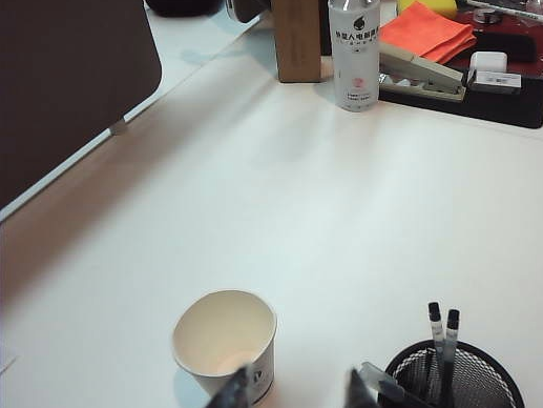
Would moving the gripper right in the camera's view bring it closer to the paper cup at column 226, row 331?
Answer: No.
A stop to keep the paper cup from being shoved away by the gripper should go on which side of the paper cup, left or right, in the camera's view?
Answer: Left.
